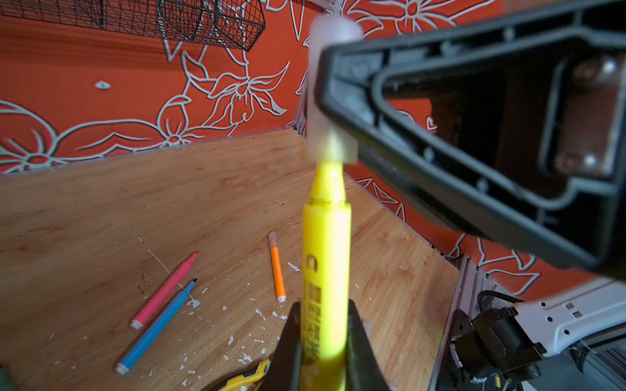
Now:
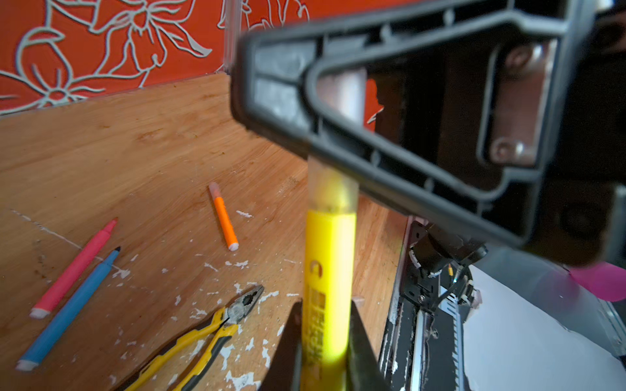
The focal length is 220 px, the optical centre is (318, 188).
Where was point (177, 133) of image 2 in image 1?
[250, 181]
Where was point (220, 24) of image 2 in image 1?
[297, 92]
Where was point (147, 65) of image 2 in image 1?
[237, 121]
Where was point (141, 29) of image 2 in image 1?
[240, 96]
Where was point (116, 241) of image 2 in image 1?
[194, 272]
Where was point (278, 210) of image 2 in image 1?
hidden
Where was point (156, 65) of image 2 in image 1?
[243, 120]
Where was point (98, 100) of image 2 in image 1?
[199, 145]
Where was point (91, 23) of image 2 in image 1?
[210, 92]
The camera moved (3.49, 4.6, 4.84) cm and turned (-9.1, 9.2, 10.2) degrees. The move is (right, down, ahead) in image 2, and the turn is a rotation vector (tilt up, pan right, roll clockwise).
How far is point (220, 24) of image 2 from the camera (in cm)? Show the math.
Same point in image 1: (297, 92)
Lens distortion: small, but non-square pixels can throw off triangulation
Depth ≈ 68.2 cm
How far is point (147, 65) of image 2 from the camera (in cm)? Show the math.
Same point in image 1: (237, 121)
Lens distortion: small, but non-square pixels can throw off triangulation
Depth ≈ 55.8 cm
